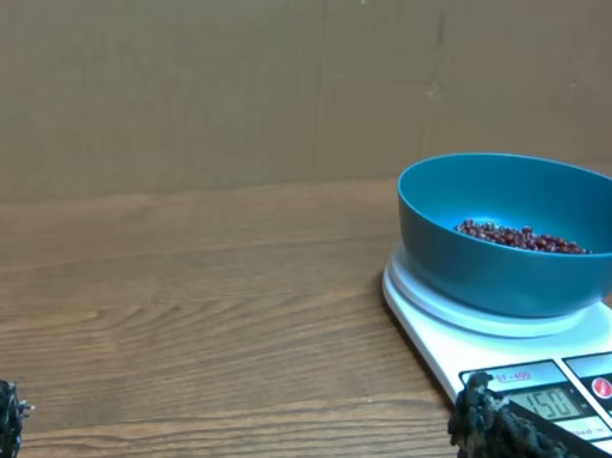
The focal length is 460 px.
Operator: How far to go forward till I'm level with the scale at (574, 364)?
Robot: about 16.4 centimeters
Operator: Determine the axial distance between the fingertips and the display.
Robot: about 13.9 centimeters
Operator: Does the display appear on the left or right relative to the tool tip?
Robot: right
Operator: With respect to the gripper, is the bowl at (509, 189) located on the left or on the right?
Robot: right
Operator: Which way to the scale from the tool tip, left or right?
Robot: right
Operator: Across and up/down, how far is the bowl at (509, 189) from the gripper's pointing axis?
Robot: 23.6 centimeters right, then 6.0 centimeters down
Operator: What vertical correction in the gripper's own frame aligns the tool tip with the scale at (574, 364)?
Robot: 13.0 centimeters down
